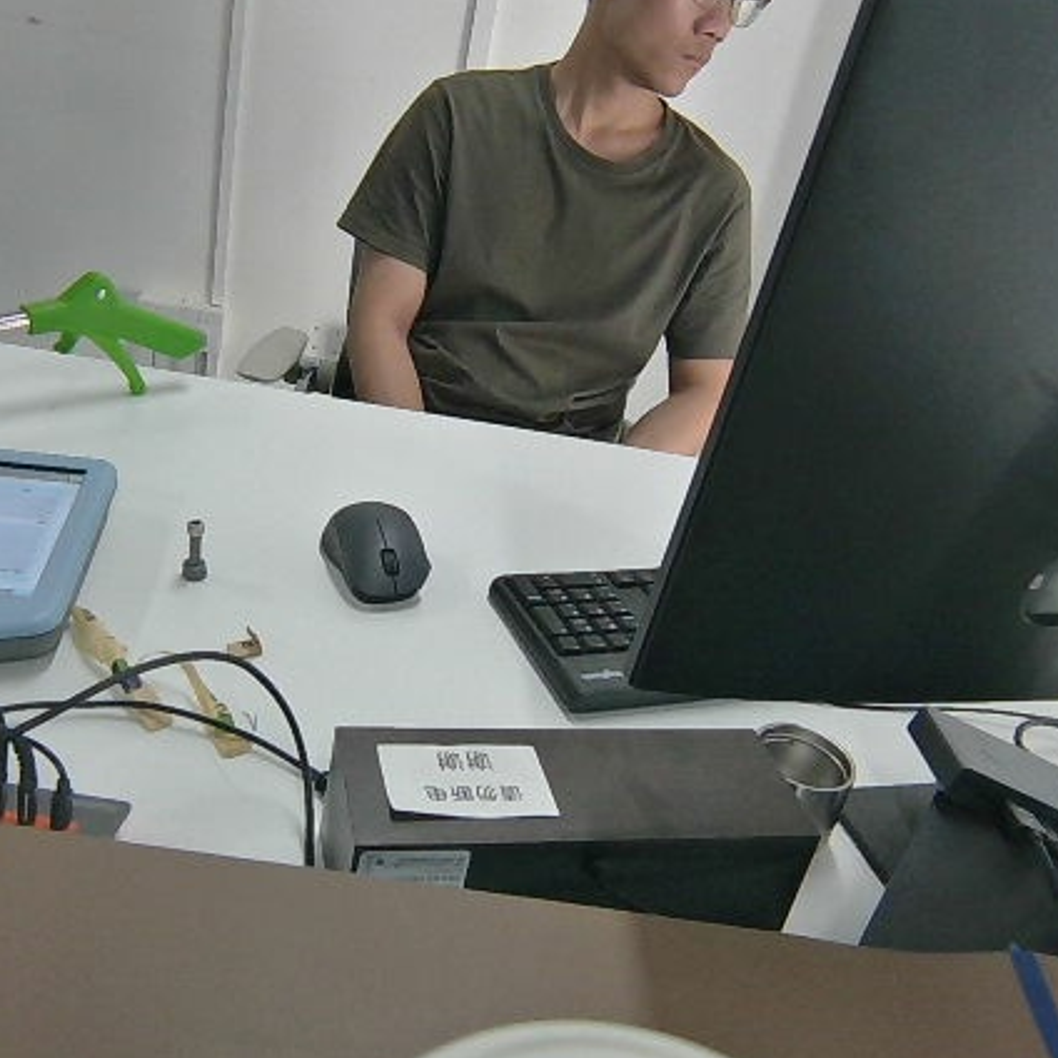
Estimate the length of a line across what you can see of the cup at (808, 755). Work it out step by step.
Physical span ≈ 5.5 cm
Edge pixels: (788, 725), (842, 806)
Span in pixels = √((842 − 788)² + (806 − 725)²) = 97 px
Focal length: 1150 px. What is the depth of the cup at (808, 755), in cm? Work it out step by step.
Distance = focal length × physical span ÷ span in pixels = 1150 × 5.5 ÷ 97 = 65.2 cm
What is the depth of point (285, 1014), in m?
0.38
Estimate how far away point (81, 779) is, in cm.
59.8
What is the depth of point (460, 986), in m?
0.40
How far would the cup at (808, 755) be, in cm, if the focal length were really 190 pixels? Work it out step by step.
Distance = focal length × physical span ÷ span in pixels = 190 × 5.5 ÷ 97 = 10.8 cm
